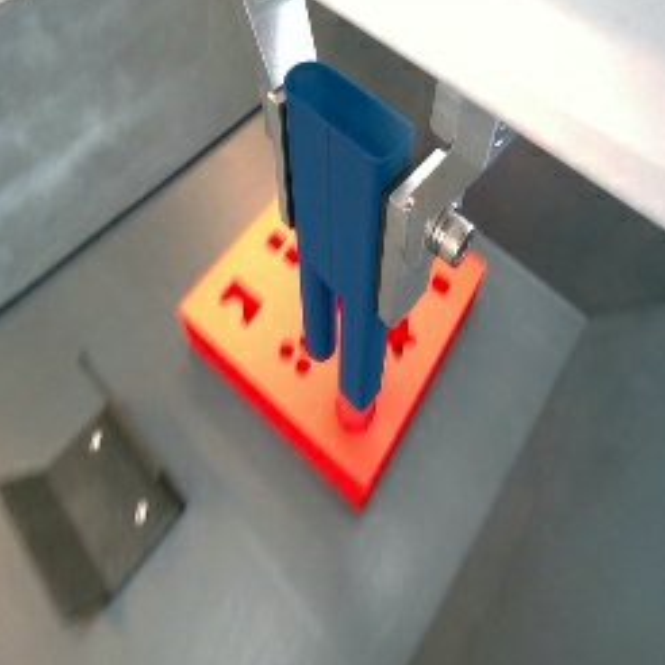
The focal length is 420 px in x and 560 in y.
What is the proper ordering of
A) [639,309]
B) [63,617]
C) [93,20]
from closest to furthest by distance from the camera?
1. [63,617]
2. [639,309]
3. [93,20]

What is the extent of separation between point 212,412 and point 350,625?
199mm

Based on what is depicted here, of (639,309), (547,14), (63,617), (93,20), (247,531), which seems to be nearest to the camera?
(547,14)

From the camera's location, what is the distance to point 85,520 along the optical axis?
37.4cm

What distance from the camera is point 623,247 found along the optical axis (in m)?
0.435

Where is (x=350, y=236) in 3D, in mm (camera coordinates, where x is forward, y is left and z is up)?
(124, -5, 21)

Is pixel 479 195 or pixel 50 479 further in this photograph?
pixel 479 195

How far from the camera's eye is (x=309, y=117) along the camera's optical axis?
0.112 metres

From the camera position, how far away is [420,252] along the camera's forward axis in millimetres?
110

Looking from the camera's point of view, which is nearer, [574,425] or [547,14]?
[547,14]

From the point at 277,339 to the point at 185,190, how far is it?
0.254m

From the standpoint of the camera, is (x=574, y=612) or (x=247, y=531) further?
(x=247, y=531)

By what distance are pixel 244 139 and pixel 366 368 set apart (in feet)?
1.670

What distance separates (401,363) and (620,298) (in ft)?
0.846

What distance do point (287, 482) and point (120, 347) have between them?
219 mm

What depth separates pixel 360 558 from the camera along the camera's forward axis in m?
0.373

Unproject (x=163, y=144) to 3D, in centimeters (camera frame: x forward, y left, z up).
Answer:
(55.6, 22.5, 18.8)

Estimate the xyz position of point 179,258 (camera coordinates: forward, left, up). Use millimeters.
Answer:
(510, 186, 68)

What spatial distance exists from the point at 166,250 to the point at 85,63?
0.197 m

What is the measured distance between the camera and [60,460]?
39.5 centimetres

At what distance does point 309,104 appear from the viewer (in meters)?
0.117

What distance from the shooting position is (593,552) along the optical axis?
307 mm

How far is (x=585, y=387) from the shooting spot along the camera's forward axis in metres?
0.420
